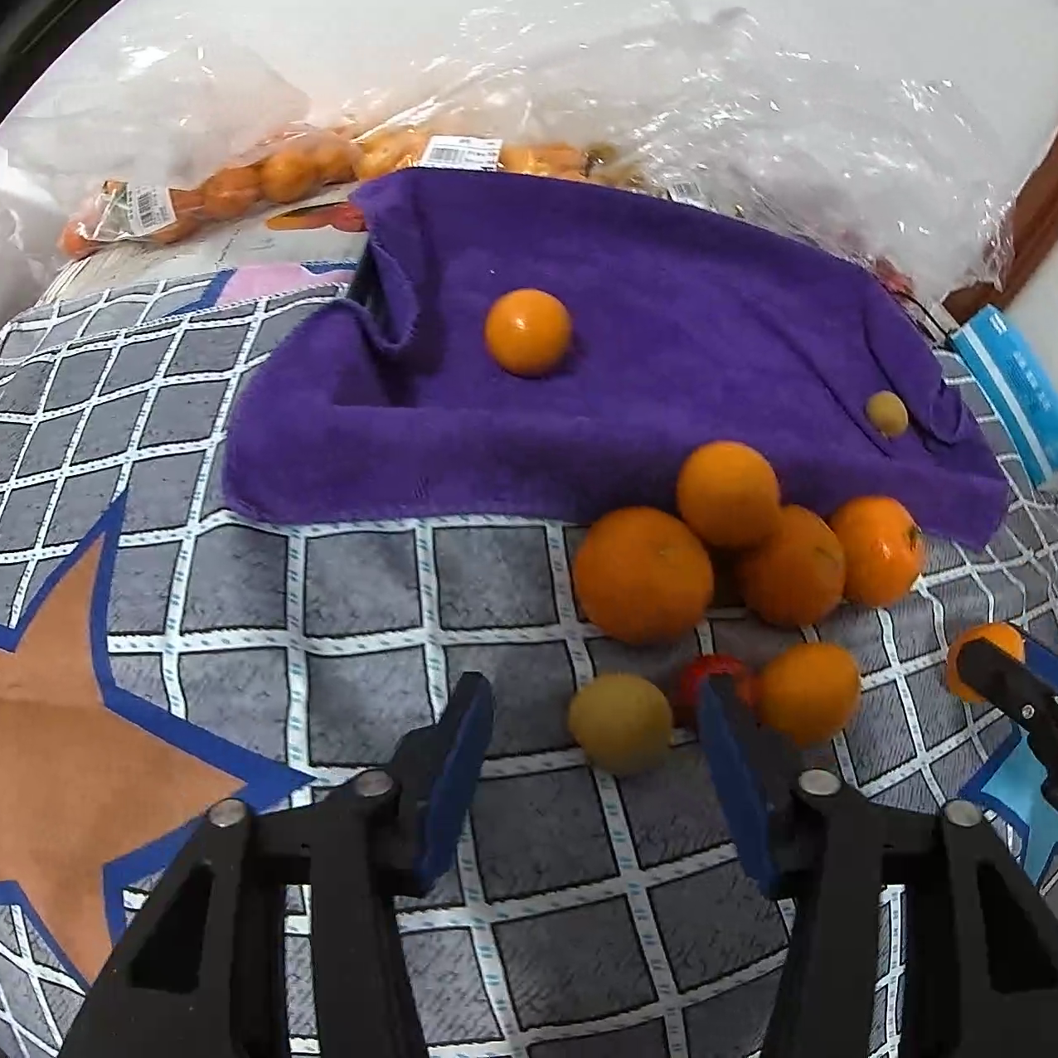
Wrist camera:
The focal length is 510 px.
Sliding the camera sideways to centre the purple towel at column 710, row 326, which way should it move, left or right? Right.
If objects in the photo were listed from top to bottom, which of the yellow-green round fruit at column 618, row 719 or the oval orange fruit at column 881, row 539 would come earlier? The oval orange fruit.
Would a hand coming straight in from the left edge of the frame pass the oval orange fruit at column 881, row 539's horizontal position before reaching the yellow-green round fruit at column 618, row 719's? No.
After a pan to centre the oval orange fruit at column 881, row 539 that goes twice as far as needed, on which side of centre does the oval orange fruit at column 881, row 539 end up, left or right? Left.
